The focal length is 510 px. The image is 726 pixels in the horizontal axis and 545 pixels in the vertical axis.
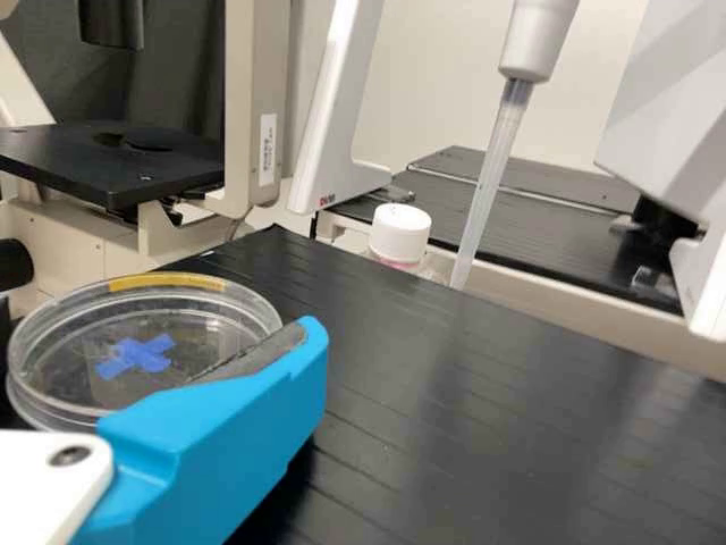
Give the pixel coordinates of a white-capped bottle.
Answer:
[401,234]

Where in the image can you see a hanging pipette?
(495, 159)

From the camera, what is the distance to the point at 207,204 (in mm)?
377

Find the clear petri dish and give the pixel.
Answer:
(137,361)

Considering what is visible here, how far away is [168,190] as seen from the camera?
1.151 ft

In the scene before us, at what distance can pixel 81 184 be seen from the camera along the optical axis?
32.0 centimetres

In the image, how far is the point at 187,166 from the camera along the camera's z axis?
0.384 metres

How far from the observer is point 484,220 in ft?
1.155
